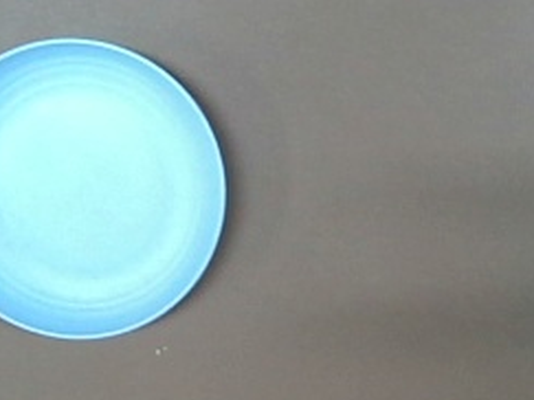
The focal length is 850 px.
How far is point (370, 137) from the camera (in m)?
0.57
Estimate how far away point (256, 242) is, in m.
0.59
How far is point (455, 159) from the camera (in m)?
0.58
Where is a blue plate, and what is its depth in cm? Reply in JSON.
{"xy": [73, 185], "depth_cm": 57.3}
